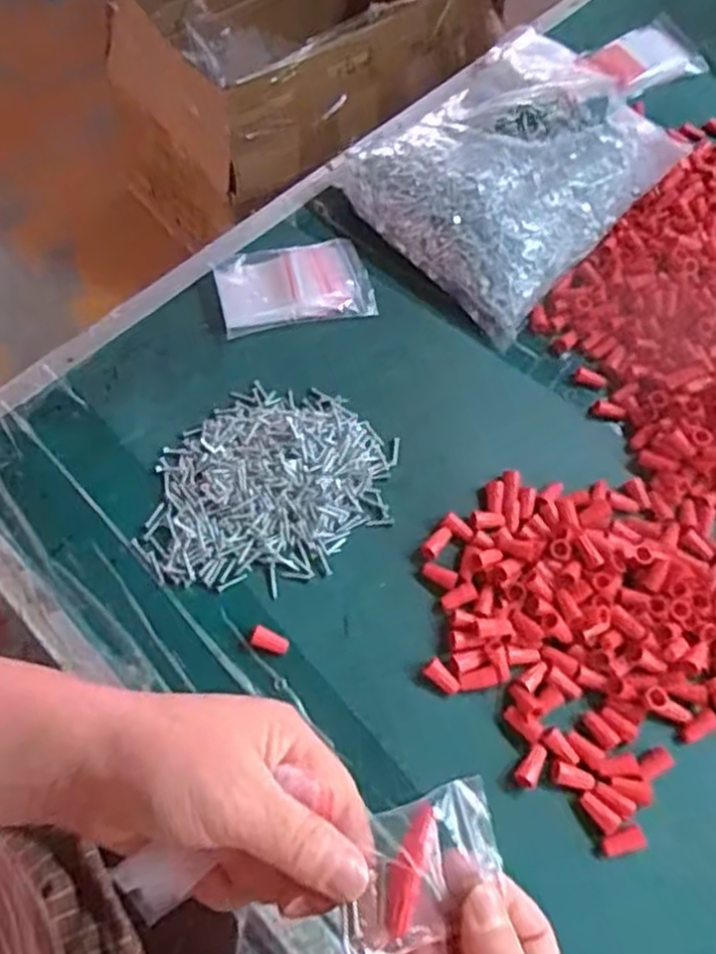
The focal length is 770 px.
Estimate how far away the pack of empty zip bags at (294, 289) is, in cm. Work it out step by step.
Opposite edges: (218, 300), (368, 275)
True size ~ 12.0 cm
Size in pixels = sqrt((368 - 218)**2 + (300 - 275)**2) = 152 px
Depth = focal length * true size / size in pixels = 770 * 12.0 / 152 = 60.8 cm
